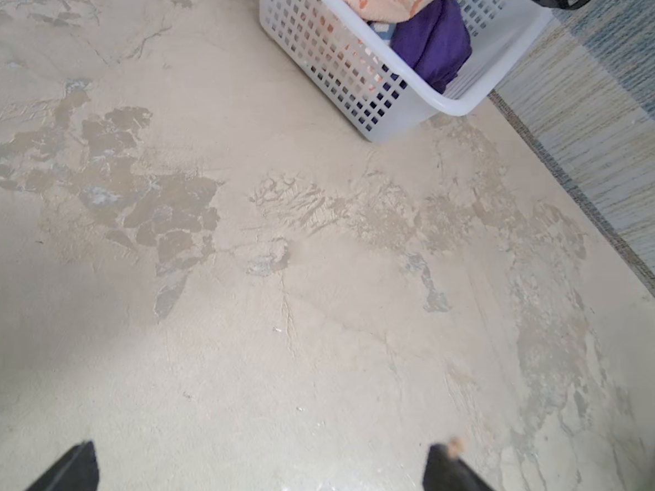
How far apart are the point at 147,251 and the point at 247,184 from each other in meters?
0.105

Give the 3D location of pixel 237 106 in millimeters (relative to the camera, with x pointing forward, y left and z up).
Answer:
(350, 90, 129)

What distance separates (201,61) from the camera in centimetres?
34.9

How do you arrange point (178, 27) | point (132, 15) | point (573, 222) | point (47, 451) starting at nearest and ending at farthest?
point (47, 451) → point (132, 15) → point (178, 27) → point (573, 222)

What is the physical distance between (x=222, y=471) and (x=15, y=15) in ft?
1.248

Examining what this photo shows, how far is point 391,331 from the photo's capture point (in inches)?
13.46

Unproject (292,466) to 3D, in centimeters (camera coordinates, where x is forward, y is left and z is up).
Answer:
(26.1, 2.6, -13.8)

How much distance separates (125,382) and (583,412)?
0.416 meters

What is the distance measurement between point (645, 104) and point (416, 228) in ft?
1.152

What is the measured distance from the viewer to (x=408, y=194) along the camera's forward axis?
0.418 meters

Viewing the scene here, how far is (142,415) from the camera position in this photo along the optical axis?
22.5cm

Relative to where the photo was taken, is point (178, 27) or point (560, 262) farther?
point (560, 262)

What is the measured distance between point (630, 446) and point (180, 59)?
55.8 centimetres

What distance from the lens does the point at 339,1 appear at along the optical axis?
0.305 meters

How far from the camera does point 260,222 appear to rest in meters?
0.316

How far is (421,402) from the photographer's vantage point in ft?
1.087

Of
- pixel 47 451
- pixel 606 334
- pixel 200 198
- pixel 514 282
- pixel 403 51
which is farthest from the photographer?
pixel 606 334

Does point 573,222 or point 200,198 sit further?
point 573,222

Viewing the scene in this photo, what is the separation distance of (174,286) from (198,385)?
0.219 ft

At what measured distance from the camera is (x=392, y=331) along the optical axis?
0.343 m

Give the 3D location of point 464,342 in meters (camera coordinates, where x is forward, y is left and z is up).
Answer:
(0.378, -0.120, -0.081)

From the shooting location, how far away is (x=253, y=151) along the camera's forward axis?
0.339m

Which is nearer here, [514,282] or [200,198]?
[200,198]
